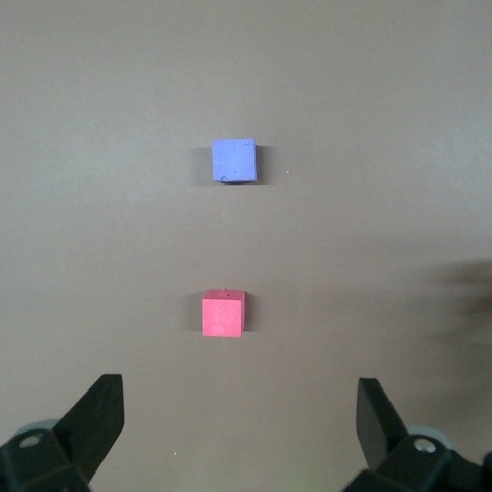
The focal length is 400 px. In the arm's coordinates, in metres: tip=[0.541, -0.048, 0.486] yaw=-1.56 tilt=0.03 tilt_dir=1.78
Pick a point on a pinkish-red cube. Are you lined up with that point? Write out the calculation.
Pinkish-red cube: at (223, 312)
Where the gripper would land: (269, 259)
Gap right in the image: about -0.071 m
Gap up in the image: about -0.073 m
Image right, in the arm's axes = (cos(yaw), sin(yaw)) = (cos(-1.56), sin(-1.56)) = (0.011, -1.000)
Image up, in the arm's axes = (-sin(yaw), cos(yaw)) = (1.000, 0.011)
Move = gap right * image right + gap up * image up = -0.071 * (0.011, -1.000) + (-0.073) * (1.000, 0.011) = (-0.074, 0.070) m
Target = tip + move = (0.541, -0.048) + (-0.074, 0.070) = (0.467, 0.022) m
Length of the move = sqrt((-0.074)^2 + 0.070^2) = 0.102 m
Lined up (within 0.02 m)? 0.102 >= 0.02, so no
